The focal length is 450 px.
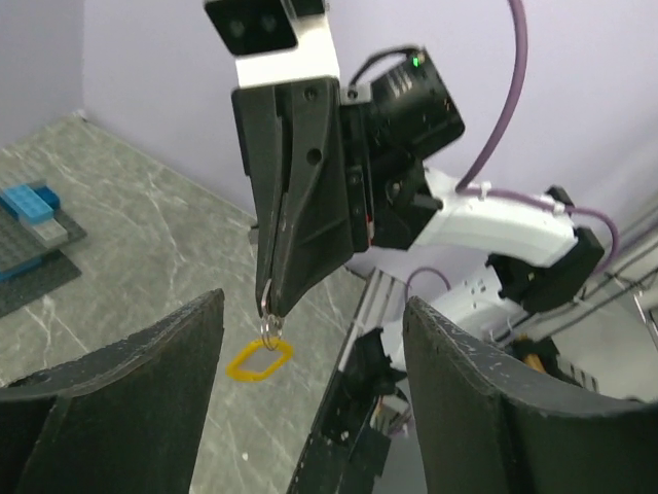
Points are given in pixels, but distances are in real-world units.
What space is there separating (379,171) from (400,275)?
0.642m

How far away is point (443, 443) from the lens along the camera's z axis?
0.094 metres

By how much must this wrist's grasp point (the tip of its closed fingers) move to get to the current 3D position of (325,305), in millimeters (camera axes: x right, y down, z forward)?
(-1, 93, 703)

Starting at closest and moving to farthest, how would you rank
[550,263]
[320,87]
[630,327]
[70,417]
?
[70,417]
[320,87]
[550,263]
[630,327]

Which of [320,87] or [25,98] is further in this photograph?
[25,98]

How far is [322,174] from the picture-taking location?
23.3cm

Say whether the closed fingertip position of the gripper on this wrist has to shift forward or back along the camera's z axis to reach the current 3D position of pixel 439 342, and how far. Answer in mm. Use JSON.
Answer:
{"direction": "back", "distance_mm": 49}

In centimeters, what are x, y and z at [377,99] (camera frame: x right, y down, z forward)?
(3.4, -10.2, 30.8)

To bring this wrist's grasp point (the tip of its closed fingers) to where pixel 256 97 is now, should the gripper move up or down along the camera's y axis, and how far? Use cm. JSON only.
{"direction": "up", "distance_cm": 9.8}

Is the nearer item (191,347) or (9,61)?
(191,347)

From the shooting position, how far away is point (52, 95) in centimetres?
84.2

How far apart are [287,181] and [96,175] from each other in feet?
2.430

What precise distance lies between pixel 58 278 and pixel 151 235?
0.563 feet

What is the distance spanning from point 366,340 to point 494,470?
61.3 cm

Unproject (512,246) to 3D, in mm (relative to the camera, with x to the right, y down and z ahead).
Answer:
(184, 0, 443)

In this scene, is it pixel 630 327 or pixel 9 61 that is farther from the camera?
pixel 630 327

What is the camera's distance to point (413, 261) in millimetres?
927

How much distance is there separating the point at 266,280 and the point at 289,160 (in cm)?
7.0

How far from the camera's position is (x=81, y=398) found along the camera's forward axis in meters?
0.064

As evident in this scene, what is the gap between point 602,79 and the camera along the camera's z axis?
2.102 feet

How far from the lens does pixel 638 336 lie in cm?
104.3

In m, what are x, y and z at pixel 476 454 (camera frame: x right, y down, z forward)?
(0.025, 0.035, 0.073)

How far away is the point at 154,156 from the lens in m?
0.957

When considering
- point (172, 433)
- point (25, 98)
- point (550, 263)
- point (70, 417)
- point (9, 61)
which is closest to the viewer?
point (70, 417)

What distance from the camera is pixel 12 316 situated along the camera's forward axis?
2.021ft

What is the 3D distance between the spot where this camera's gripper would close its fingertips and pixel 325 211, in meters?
0.099

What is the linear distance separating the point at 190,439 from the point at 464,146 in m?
0.721
